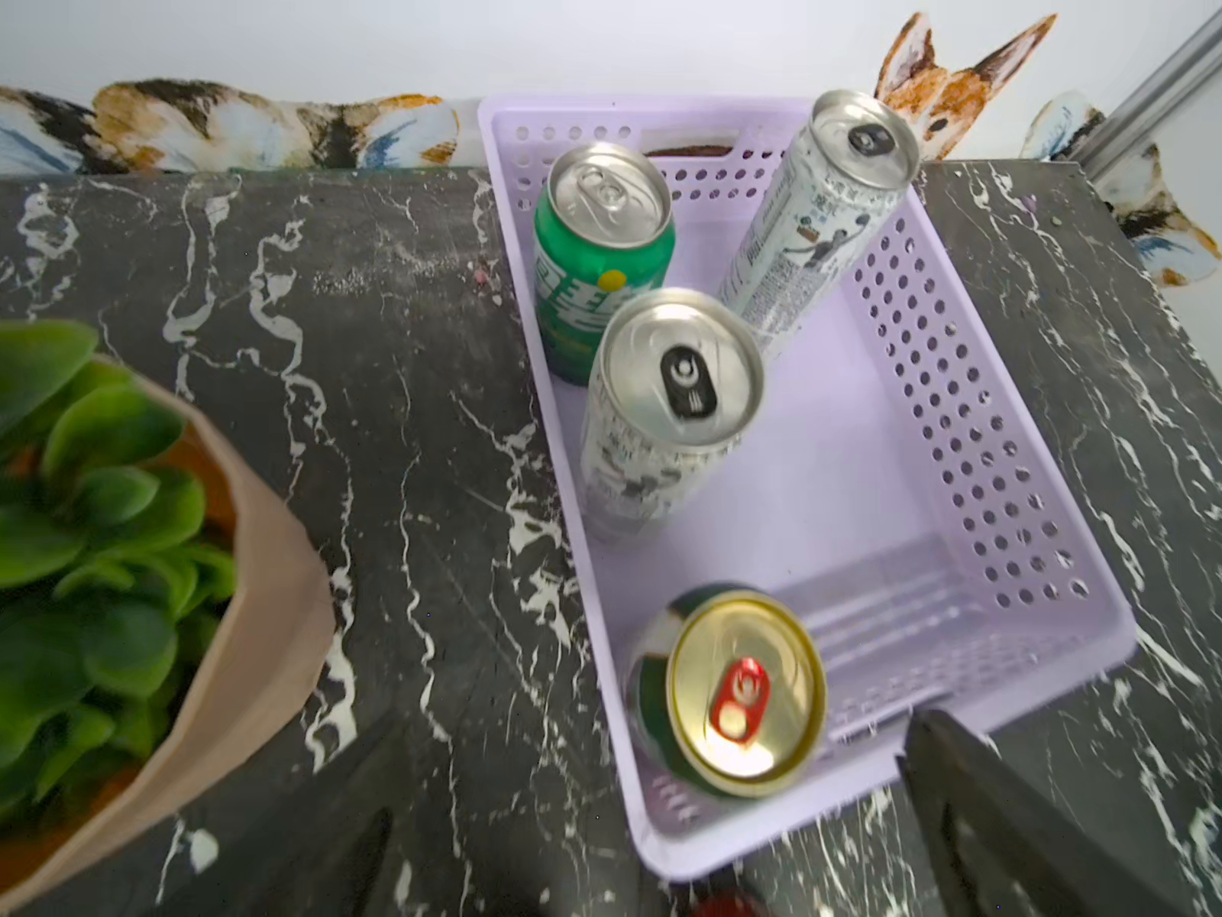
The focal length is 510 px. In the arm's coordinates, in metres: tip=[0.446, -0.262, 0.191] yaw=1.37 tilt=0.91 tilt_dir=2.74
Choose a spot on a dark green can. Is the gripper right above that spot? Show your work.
Dark green can: at (605, 215)
Going straight down, the gripper lands at: (601, 715)
Offset right in the picture ≈ -0.010 m
Offset up in the picture ≈ 0.181 m
Picture right, in the arm's axes = (cos(yaw), sin(yaw)) = (cos(1.37), sin(1.37)) = (0.199, 0.980)
Picture up, in the arm's axes = (-sin(yaw), cos(yaw)) = (-0.980, 0.199)
Move = offset right × picture right + offset up × picture up = -0.010 × (0.199, 0.980) + 0.181 × (-0.980, 0.199) = (-0.179, 0.026) m
Target = tip + move = (0.446, -0.262) + (-0.179, 0.026) = (0.267, -0.236) m
Length of the move = √((-0.179)² + 0.026²) = 0.181 m
Lined up (within 0.02 m)? 0.181 ≥ 0.02, so no
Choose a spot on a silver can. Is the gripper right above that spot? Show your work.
Silver can: at (849, 163)
Going straight down, the gripper lands at: (601, 715)
Offset right in the picture ≈ 0.089 m
Offset up in the picture ≈ 0.200 m
Picture right, in the arm's axes = (cos(yaw), sin(yaw)) = (cos(1.37), sin(1.37)) = (0.199, 0.980)
Picture up, in the arm's axes = (-sin(yaw), cos(yaw)) = (-0.980, 0.199)
Move = offset right × picture right + offset up × picture up = 0.089 × (0.199, 0.980) + 0.200 × (-0.980, 0.199) = (-0.178, 0.127) m
Target = tip + move = (0.446, -0.262) + (-0.178, 0.127) = (0.268, -0.135) m
Length of the move = √((-0.178)² + 0.127²) = 0.219 m
Lined up (within 0.02 m)? 0.219 ≥ 0.02, so no
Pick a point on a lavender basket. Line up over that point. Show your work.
Lavender basket: at (890, 504)
Going straight down, the gripper lands at: (601, 715)
Offset right in the picture ≈ 0.193 m
Offset up in the picture ≈ 0.109 m
Picture right, in the arm's axes = (cos(yaw), sin(yaw)) = (cos(1.37), sin(1.37)) = (0.199, 0.980)
Picture up, in the arm's axes = (-sin(yaw), cos(yaw)) = (-0.980, 0.199)
Move = offset right × picture right + offset up × picture up = 0.193 × (0.199, 0.980) + 0.109 × (-0.980, 0.199) = (-0.068, 0.211) m
Target = tip + move = (0.446, -0.262) + (-0.068, 0.211) = (0.378, -0.051) m
Length of the move = √((-0.068)² + 0.211²) = 0.222 m
Already lined up (within 0.02 m)? 0.222 ≥ 0.02, so no
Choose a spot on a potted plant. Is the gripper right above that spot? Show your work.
Potted plant: at (106, 498)
Going straight down, the gripper lands at: (601, 715)
Offset right in the picture ≈ -0.120 m
Offset up in the picture ≈ 0.044 m
Picture right, in the arm's axes = (cos(yaw), sin(yaw)) = (cos(1.37), sin(1.37)) = (0.199, 0.980)
Picture up, in the arm's axes = (-sin(yaw), cos(yaw)) = (-0.980, 0.199)
Move = offset right × picture right + offset up × picture up = -0.120 × (0.199, 0.980) + 0.044 × (-0.980, 0.199) = (-0.067, -0.109) m
Target = tip + move = (0.446, -0.262) + (-0.067, -0.109) = (0.379, -0.371) m
Length of the move = √((-0.067)² + (-0.109)²) = 0.128 m
Lined up (within 0.02 m)? 0.128 ≥ 0.02, so no
